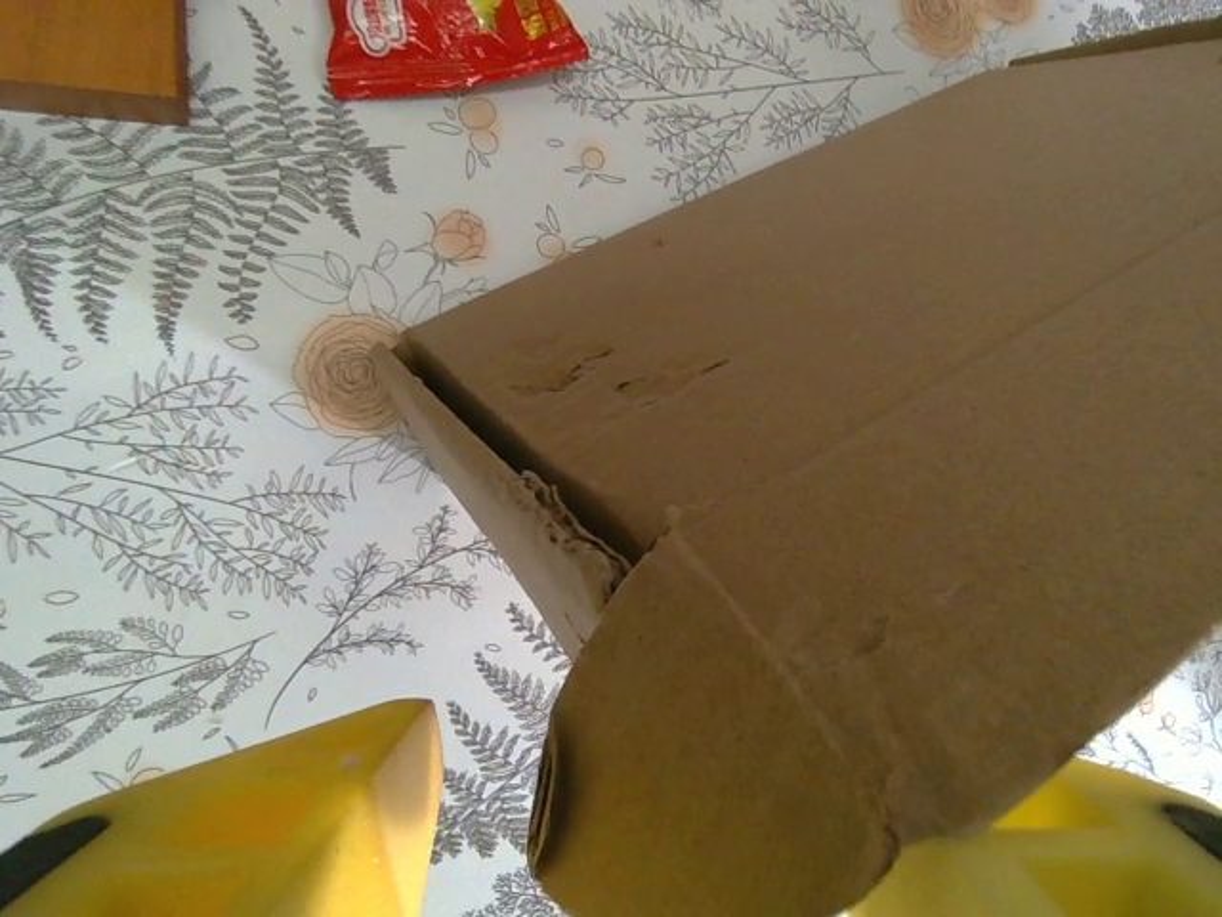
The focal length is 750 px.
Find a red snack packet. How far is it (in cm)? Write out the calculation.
Pixel: (392, 46)
Edges: (331, 50), (587, 50)
Size in the image = 587 - 331 = 256 px
Physical size ~ 8.3 cm
Distance = focal length * physical size / size in the image = 750 * 8.3 / 256 = 24.3 cm
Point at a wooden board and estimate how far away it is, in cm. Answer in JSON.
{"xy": [90, 58], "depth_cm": 20.6}
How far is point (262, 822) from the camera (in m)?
0.074
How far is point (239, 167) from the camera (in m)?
0.233
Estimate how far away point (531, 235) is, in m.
0.262
